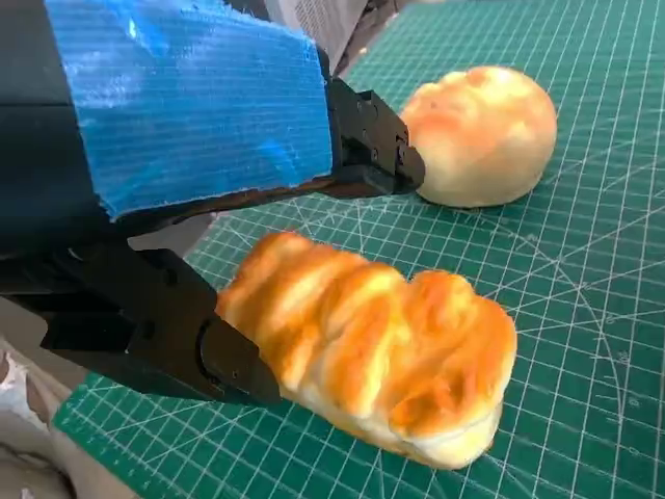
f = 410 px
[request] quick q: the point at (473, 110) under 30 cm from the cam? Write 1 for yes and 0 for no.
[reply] 1
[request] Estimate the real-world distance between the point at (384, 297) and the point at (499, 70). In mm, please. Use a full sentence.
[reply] The straight-line distance between the point at (384, 297) and the point at (499, 70) is 131 mm.
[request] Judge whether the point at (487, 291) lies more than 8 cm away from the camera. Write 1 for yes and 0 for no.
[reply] 1
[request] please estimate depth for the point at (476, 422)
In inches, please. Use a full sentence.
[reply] The point at (476, 422) lies at roughly 4.4 in from the camera.
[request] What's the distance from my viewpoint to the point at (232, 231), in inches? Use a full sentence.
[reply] The distance from the camera to the point at (232, 231) is 9.4 in.
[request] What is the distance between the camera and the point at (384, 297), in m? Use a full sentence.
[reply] The distance between the lens and the point at (384, 297) is 0.135 m.
